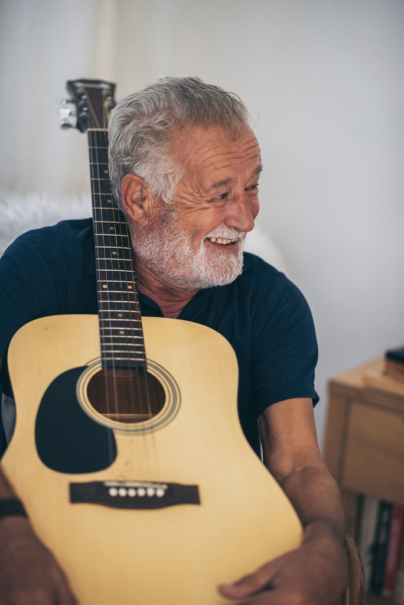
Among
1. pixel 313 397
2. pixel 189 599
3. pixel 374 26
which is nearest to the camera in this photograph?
pixel 189 599

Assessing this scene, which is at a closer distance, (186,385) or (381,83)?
(186,385)

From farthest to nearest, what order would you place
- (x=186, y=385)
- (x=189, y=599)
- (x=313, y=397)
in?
(x=313, y=397) > (x=186, y=385) > (x=189, y=599)

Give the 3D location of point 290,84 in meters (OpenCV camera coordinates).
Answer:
(0.29, -0.70, 1.96)

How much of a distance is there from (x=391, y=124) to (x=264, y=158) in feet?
1.36

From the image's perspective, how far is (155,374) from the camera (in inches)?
38.9

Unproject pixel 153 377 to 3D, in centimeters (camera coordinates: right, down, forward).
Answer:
(-8, 12, 99)

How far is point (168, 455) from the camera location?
87cm

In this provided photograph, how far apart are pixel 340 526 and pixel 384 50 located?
150cm

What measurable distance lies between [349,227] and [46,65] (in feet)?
3.72

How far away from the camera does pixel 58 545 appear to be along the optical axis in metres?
0.74

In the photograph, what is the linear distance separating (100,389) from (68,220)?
0.46 m

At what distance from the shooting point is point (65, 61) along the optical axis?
2.00m

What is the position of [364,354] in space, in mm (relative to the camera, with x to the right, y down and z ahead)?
(565, 182, 2125)

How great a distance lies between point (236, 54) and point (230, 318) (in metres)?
1.05

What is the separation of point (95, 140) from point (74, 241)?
242 mm

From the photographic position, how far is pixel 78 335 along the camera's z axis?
3.33 ft

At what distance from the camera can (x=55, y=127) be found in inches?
80.3

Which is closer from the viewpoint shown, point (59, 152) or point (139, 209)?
point (139, 209)

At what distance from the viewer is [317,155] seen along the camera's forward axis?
6.63ft

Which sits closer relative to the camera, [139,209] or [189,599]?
[189,599]

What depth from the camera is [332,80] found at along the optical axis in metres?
1.95

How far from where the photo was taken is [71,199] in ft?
5.44
